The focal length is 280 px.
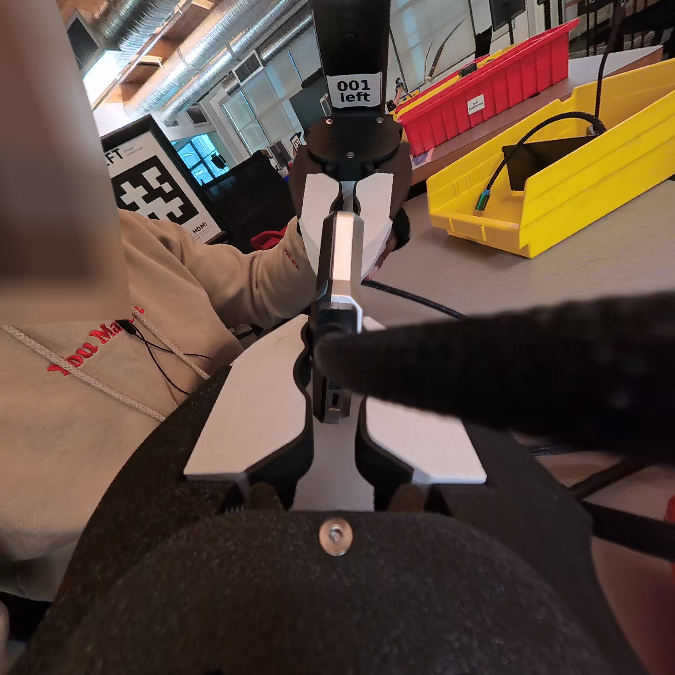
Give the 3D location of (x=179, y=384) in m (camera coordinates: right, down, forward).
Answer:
(-0.193, 0.057, 0.345)

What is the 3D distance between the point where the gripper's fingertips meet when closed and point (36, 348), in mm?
288

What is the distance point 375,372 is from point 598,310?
0.118 ft

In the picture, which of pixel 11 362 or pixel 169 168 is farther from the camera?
pixel 169 168

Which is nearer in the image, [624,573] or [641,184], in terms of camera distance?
[624,573]

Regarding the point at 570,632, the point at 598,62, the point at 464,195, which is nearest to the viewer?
the point at 570,632

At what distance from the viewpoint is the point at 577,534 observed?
0.179 ft

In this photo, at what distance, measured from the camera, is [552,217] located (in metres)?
0.330

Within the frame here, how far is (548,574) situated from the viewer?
0.049 metres

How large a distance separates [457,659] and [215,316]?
435mm

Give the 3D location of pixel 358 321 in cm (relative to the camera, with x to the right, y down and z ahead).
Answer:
(0.7, -0.6, 9.9)

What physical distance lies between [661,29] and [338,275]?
4168mm

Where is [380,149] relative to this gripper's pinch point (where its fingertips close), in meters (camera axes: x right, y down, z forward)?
(0.034, -0.133, 0.069)

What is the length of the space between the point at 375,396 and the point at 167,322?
1.245ft

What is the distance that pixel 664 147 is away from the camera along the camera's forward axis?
0.321 metres

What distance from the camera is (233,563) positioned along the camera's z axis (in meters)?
0.046

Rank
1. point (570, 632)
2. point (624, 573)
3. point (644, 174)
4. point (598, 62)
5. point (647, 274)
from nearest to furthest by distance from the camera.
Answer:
point (570, 632), point (624, 573), point (647, 274), point (644, 174), point (598, 62)

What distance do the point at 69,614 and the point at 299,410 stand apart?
5.1 cm

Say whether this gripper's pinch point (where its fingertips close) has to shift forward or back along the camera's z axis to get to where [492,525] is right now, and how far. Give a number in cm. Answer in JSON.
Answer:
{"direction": "back", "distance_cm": 8.9}

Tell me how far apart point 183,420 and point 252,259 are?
0.447 m

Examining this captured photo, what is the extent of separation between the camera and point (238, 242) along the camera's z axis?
3.626 feet

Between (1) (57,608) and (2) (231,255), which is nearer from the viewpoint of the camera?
(1) (57,608)

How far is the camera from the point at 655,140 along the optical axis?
312mm

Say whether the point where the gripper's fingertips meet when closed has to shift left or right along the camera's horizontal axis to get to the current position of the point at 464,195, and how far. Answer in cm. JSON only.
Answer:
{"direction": "right", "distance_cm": 22.1}

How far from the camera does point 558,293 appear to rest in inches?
11.79

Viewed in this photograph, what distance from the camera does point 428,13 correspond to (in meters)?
4.981

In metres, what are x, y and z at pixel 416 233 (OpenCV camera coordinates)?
(0.165, -0.217, 0.589)
